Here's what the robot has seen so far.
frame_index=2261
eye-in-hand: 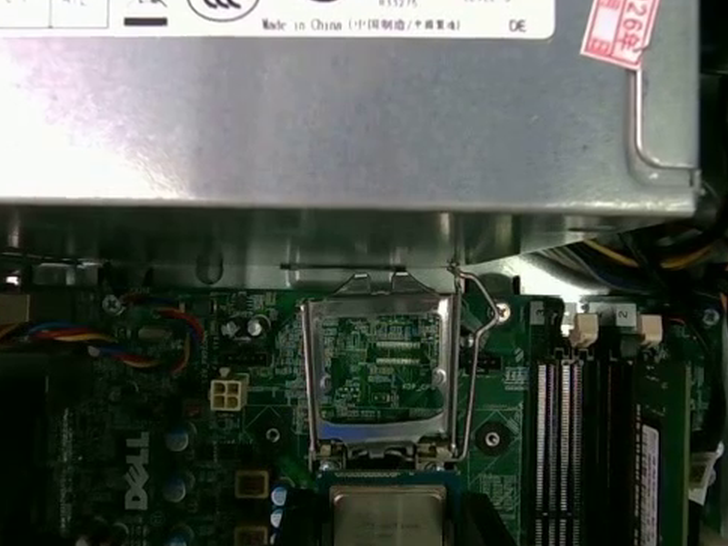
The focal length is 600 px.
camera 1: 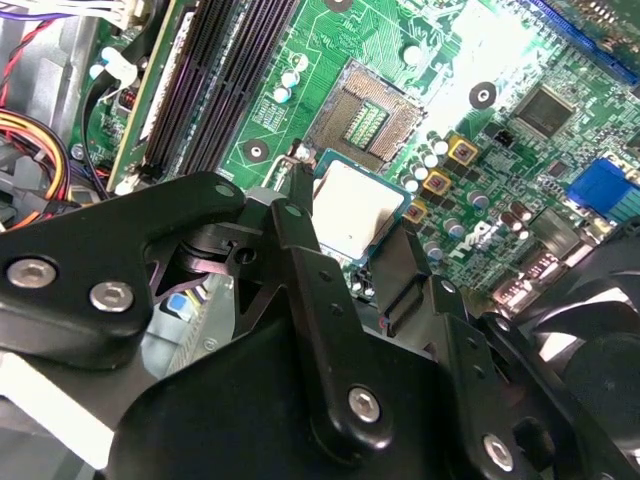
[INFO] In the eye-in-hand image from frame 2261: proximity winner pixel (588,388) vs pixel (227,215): pixel (227,215)
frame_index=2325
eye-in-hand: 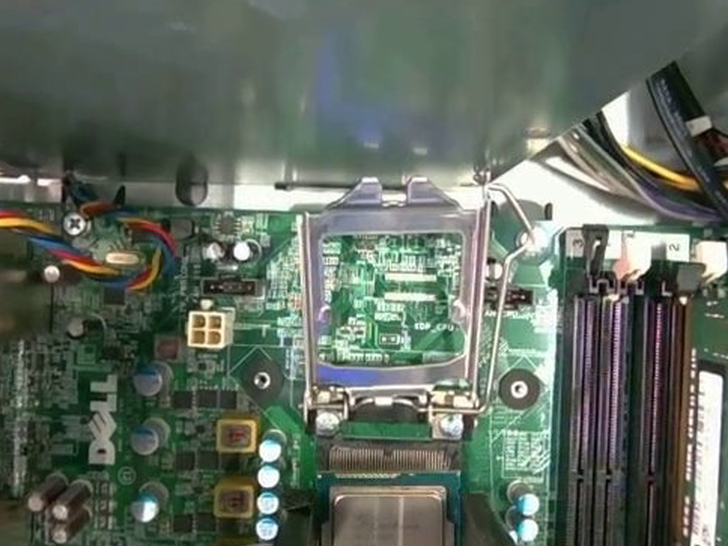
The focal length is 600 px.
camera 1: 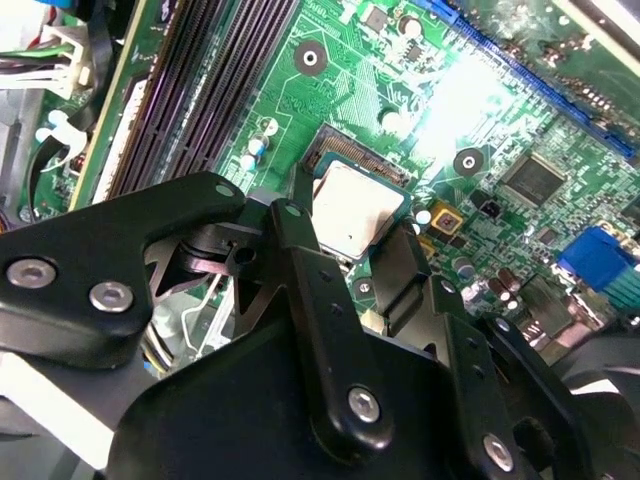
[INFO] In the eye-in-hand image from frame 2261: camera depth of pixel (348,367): 20 cm
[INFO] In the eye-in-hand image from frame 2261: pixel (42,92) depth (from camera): 6 cm
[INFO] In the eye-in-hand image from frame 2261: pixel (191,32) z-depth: 6 cm
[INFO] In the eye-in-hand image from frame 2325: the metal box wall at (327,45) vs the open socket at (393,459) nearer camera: the metal box wall
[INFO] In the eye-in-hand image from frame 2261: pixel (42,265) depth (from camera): 21 cm
